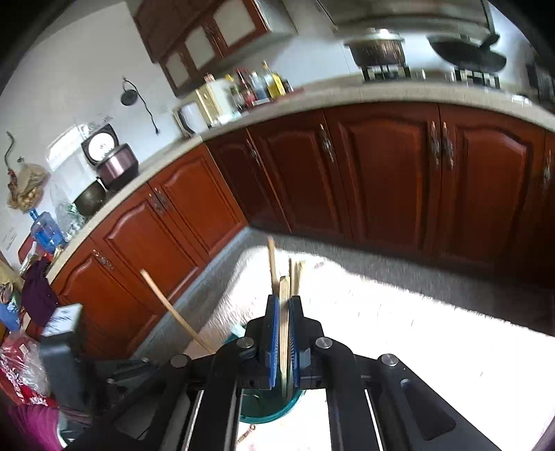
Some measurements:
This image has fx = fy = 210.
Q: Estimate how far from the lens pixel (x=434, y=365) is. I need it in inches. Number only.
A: 7.9
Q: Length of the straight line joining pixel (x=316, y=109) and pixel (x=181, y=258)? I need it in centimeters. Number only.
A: 109.1
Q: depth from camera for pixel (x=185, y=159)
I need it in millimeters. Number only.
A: 1075
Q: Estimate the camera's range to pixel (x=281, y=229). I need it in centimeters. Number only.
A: 135.9
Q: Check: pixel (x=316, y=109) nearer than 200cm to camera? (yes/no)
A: yes
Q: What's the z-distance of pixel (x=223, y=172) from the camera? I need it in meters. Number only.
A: 1.267
